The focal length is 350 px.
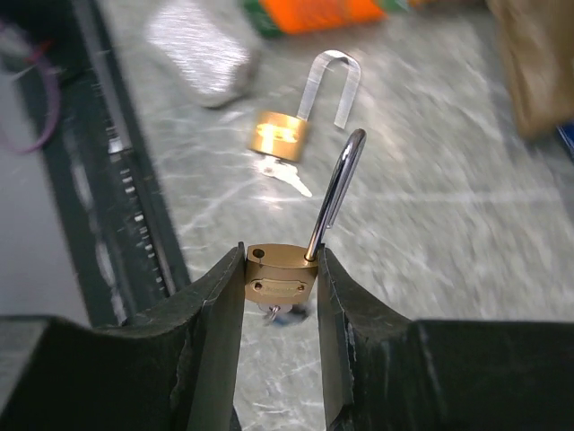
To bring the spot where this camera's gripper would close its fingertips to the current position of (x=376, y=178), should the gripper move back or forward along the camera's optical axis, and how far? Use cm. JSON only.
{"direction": "forward", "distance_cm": 21.2}

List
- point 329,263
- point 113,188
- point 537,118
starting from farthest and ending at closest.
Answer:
point 113,188 → point 537,118 → point 329,263

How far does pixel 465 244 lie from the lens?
1.106 feet

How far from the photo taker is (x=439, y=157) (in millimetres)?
347

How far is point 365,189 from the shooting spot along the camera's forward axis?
1.194 ft

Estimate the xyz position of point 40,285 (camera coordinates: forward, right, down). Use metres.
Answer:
(0.464, -0.336, 0.096)

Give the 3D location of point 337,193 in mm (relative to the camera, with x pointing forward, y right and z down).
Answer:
(122, 15, -7)

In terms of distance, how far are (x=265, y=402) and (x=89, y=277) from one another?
26.7 cm

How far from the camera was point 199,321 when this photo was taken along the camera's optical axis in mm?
79

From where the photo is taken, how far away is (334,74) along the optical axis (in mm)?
377

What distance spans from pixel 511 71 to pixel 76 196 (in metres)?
0.502

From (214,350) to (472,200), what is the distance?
316 millimetres

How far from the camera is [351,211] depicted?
0.367 metres

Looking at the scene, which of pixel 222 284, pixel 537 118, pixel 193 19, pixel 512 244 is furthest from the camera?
pixel 193 19

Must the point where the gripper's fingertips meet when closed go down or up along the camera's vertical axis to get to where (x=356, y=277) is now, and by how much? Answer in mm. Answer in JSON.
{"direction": "down", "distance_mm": 46}

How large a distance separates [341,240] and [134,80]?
32.8cm

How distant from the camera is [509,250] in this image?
327 mm

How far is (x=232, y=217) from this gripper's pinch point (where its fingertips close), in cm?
26.0

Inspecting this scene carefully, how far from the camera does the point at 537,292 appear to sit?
1.048 feet

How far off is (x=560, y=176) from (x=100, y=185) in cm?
50.8

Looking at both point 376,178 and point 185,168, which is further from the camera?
point 185,168

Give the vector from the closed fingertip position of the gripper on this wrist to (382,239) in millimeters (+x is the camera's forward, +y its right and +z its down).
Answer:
(208, 95, 8)

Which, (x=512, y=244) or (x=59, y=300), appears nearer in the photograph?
(x=512, y=244)

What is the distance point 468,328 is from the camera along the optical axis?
0.109 ft

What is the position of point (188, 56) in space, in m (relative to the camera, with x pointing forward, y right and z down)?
(0.407, -0.122, -0.182)

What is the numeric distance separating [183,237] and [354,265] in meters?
0.201
